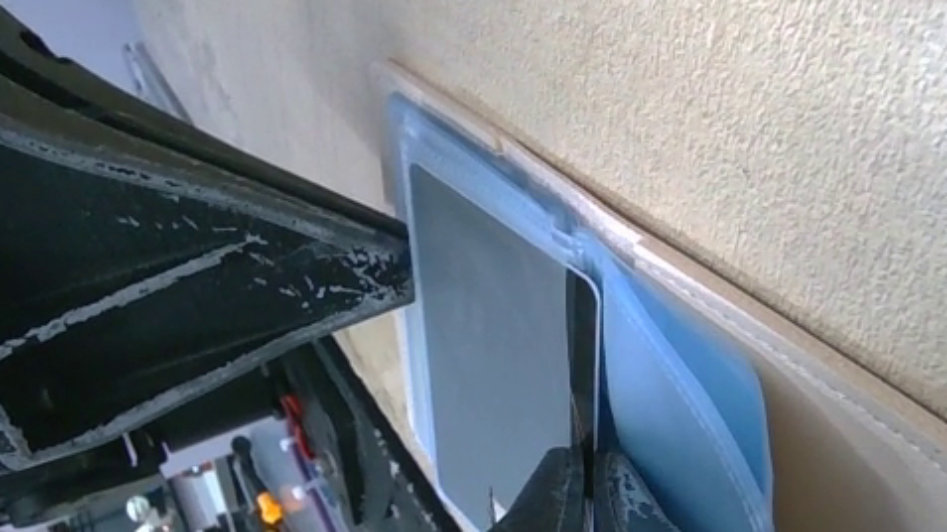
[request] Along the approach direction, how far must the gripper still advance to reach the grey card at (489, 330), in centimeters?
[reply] 3.2
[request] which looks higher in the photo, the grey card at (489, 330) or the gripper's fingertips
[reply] the grey card at (489, 330)
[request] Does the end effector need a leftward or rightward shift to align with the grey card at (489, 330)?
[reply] left
